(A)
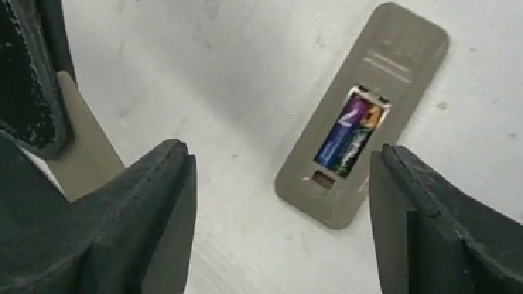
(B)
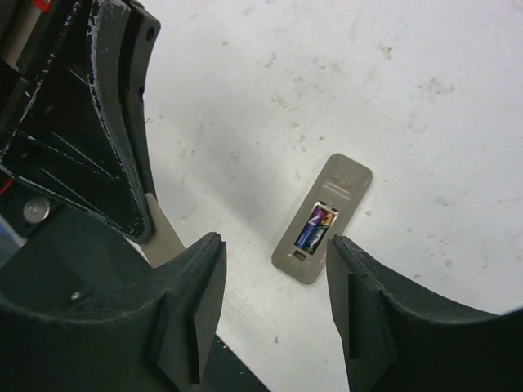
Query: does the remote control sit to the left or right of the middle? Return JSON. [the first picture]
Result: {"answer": "right"}
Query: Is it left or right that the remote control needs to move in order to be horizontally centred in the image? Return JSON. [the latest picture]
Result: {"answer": "left"}
